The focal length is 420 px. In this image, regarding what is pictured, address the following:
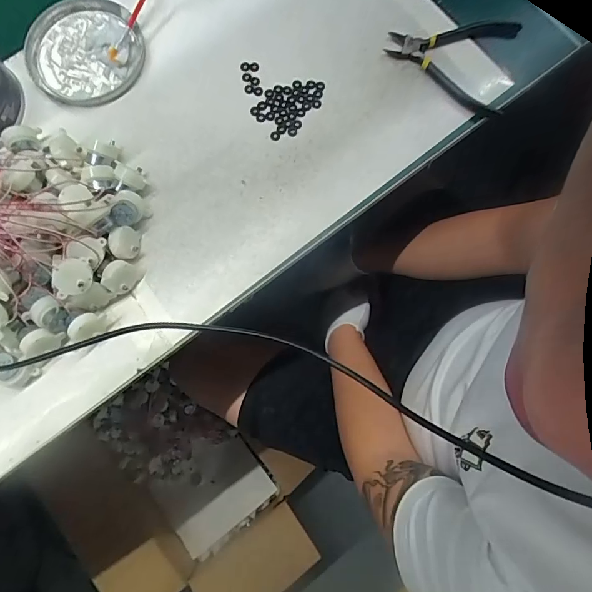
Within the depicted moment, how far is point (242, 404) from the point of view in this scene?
0.607 meters

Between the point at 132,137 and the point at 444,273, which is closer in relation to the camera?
the point at 132,137

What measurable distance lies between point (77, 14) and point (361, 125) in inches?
13.45

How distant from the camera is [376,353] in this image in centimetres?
60.1

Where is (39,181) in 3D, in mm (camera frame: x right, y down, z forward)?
(-253, -113, 410)

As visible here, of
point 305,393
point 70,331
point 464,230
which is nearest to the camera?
point 70,331

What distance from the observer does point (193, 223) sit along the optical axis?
433 millimetres

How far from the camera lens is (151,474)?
0.947 m

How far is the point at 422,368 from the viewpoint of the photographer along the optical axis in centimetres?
49.0

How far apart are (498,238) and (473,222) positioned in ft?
0.120

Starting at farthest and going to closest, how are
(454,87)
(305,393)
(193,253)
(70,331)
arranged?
(305,393), (454,87), (193,253), (70,331)

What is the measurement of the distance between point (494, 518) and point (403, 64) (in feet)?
1.522

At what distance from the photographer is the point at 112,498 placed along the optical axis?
93.4 cm

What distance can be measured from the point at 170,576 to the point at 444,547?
0.835 meters

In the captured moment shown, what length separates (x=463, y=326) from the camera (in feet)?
1.555

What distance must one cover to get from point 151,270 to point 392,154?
28.4 centimetres

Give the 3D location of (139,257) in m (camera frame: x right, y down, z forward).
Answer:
(-0.162, -0.040, 0.431)

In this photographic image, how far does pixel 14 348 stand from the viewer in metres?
0.396

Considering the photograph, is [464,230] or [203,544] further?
[203,544]

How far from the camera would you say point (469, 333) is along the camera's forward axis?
1.465 feet

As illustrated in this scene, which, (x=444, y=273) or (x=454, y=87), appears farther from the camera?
(x=444, y=273)

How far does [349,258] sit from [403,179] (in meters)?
0.197

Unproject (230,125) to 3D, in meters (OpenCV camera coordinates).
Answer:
(-0.072, -0.188, 0.460)
